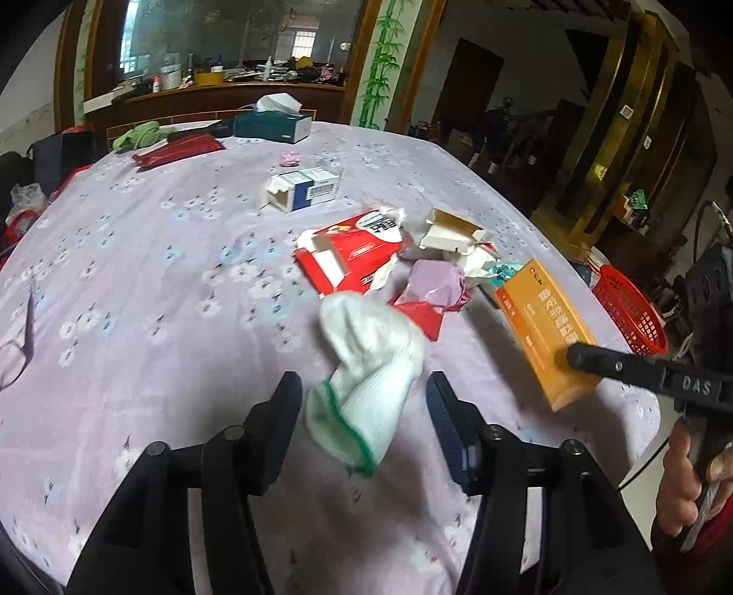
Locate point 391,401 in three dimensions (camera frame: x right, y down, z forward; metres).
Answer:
(0.011, 0.042, 0.118)

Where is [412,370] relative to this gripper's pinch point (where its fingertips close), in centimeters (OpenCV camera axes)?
(2.3, -0.3, 0.1)

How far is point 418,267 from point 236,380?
153 mm

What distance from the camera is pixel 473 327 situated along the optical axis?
0.234m

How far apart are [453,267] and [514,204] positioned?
8.917ft

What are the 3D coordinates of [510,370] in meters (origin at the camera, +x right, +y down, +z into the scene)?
(0.120, 0.055, 0.207)

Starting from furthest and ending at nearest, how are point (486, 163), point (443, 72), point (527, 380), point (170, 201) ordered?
point (443, 72), point (486, 163), point (170, 201), point (527, 380)

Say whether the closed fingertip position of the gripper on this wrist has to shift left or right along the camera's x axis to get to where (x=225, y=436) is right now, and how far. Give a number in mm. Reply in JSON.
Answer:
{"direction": "left", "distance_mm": 42}

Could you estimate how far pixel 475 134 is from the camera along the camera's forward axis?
2.755 metres

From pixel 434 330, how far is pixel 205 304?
0.574 feet

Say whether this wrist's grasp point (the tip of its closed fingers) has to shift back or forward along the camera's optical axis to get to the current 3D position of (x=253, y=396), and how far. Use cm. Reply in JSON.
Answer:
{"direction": "forward", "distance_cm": 2.2}

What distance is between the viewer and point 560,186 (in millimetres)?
1648

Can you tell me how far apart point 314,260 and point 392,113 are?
122.7 centimetres

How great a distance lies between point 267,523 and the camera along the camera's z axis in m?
0.103

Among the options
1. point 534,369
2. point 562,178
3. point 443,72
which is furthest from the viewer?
point 443,72

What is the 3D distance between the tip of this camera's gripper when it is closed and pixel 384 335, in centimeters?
2.4

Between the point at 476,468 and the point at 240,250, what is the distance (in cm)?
24.4

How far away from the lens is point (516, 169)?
2739 mm

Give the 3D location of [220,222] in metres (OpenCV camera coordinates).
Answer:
(-0.152, -0.086, 0.260)

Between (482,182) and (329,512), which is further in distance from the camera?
(482,182)

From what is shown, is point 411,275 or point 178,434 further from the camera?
point 411,275

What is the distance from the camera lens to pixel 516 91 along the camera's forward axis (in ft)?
10.584

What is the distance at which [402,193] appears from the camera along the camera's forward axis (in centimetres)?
39.7

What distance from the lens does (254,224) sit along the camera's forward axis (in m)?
0.269

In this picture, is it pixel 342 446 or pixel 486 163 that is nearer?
pixel 342 446

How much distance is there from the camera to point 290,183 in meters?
0.275

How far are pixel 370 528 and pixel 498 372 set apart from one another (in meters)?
0.153
